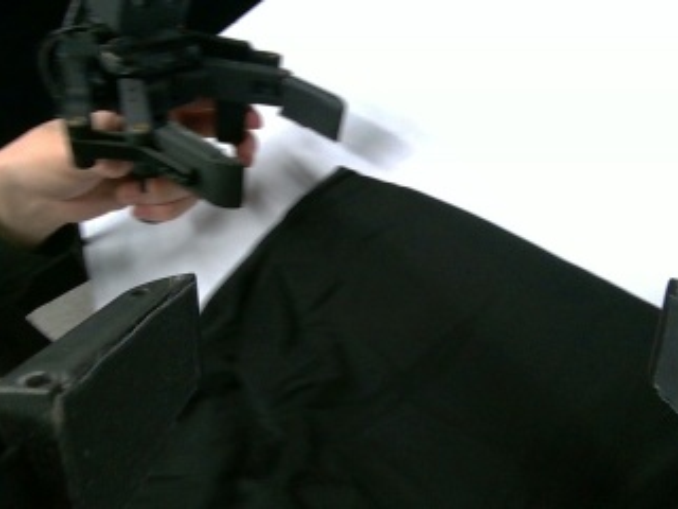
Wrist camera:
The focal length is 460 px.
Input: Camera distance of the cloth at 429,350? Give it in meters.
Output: 0.189 meters.
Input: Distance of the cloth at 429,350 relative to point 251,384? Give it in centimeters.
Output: 9.1 centimeters.
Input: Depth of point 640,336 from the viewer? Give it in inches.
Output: 5.9 inches.
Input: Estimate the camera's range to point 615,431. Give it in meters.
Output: 0.139 meters.
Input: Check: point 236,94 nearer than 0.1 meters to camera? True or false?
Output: False.
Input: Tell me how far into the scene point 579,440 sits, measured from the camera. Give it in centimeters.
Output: 14.3 centimeters.
